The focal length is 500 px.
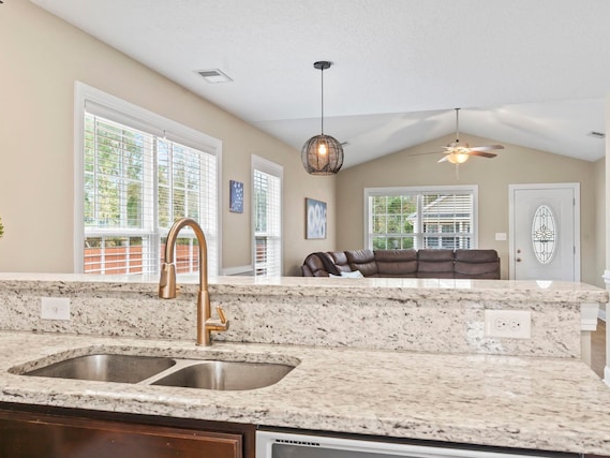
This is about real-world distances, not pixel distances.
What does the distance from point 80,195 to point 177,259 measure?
1216mm

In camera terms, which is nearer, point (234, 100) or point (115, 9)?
point (115, 9)

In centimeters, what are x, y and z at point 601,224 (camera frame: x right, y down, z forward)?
(433, -6, 729)

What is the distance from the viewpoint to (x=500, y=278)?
7637 millimetres

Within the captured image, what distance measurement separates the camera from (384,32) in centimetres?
287

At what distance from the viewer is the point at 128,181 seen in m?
3.32

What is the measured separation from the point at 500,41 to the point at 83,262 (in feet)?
9.03

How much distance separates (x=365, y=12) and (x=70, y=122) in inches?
67.6

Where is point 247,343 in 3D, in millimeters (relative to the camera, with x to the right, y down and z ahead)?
(-178, 353, 1557)

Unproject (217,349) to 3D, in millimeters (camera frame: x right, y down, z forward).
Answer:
(-258, 353, 1488)

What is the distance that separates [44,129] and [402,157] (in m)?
6.71

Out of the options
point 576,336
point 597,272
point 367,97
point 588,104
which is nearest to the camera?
point 576,336

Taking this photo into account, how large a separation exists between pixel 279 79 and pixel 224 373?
2.76 metres

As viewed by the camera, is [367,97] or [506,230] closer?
[367,97]

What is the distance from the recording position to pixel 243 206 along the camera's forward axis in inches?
199

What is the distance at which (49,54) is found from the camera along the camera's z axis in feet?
8.84

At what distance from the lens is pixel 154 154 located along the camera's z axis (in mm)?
3609

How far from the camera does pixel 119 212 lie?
325 cm

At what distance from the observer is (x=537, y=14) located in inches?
102

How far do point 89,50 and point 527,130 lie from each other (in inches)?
231

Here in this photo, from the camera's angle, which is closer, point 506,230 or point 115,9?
point 115,9

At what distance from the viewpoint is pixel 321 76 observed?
3.67m

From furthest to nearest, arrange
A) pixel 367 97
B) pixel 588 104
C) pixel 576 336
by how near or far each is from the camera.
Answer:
pixel 588 104 > pixel 367 97 > pixel 576 336
